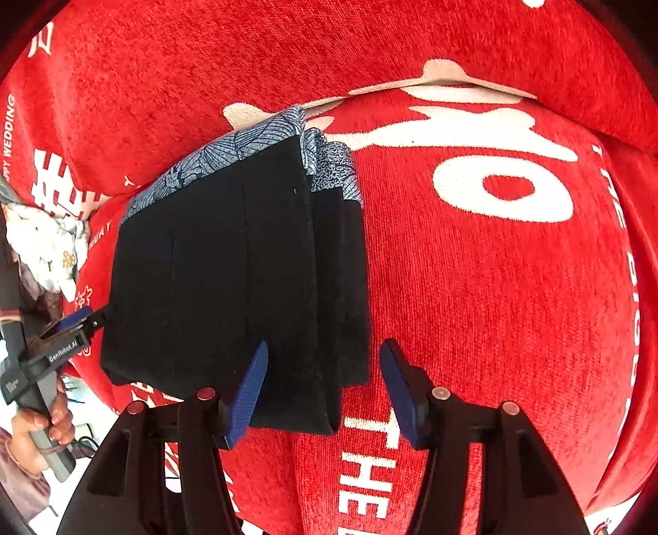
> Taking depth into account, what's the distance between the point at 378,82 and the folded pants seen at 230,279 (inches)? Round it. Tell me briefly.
distance from the point at 378,82 to the folded pants seen at 230,279 is roughly 8in
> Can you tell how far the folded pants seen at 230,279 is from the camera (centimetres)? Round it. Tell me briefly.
The folded pants seen at 230,279 has a depth from the camera of 15cm.
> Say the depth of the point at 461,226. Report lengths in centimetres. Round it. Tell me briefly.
The distance between the lens and the point at 461,226 is 14cm.
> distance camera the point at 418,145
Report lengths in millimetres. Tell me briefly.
The point at 418,145 lies at roughly 166mm from the camera.
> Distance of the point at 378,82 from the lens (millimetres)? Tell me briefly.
The depth of the point at 378,82 is 180mm.
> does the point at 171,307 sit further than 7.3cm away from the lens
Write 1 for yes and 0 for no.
1
